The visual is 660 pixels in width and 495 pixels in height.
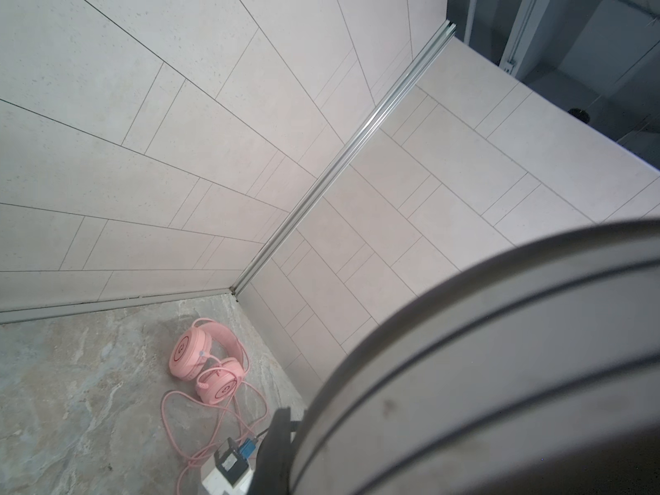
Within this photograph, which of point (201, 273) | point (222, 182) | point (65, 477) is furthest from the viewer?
point (201, 273)

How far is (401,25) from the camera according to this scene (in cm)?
65.5

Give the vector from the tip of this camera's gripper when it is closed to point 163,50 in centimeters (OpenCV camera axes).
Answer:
(-20.6, -29.7, 25.8)

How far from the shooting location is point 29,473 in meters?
0.286

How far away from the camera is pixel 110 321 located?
510 mm

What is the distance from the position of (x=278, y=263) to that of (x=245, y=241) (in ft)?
0.515

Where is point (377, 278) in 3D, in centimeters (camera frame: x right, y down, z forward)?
(12.8, 8.8, 81.9)

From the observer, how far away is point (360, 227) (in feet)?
2.765

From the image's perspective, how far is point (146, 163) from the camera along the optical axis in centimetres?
42.9

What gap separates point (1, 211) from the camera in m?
0.315

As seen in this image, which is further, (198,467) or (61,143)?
(198,467)

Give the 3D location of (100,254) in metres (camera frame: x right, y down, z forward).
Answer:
(-0.442, 0.011, 0.474)

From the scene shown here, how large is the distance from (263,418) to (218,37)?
0.715 metres

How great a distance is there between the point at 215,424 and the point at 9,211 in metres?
0.491

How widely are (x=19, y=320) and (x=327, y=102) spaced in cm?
71.3

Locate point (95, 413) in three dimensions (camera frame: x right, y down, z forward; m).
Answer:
(-0.379, 0.251, 0.385)

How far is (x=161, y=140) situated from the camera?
1.387ft

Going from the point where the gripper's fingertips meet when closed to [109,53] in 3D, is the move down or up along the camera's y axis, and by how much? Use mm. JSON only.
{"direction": "up", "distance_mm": 273}

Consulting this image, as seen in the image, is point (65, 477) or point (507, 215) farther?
point (507, 215)

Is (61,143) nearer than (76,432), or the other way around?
(61,143)

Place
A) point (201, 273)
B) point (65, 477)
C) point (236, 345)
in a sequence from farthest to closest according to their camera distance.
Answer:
point (201, 273)
point (236, 345)
point (65, 477)

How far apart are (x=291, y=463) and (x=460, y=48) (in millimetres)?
934

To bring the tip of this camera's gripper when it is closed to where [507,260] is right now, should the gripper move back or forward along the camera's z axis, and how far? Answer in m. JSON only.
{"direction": "back", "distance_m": 0.040}

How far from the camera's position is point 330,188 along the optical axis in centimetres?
87.9

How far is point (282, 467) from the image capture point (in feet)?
0.219

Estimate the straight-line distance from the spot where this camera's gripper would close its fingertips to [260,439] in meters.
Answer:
0.627

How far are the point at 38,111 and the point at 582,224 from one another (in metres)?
0.966
